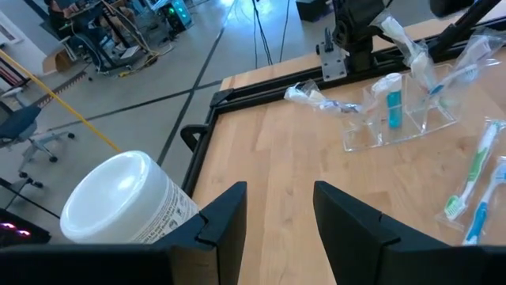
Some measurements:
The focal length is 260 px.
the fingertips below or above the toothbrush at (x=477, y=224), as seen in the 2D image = above
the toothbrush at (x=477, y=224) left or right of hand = right
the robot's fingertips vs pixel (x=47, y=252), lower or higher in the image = higher
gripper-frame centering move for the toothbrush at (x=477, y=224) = right 24.8 centimetres / down 13.2 centimetres
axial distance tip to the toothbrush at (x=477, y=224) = 15.1 centimetres
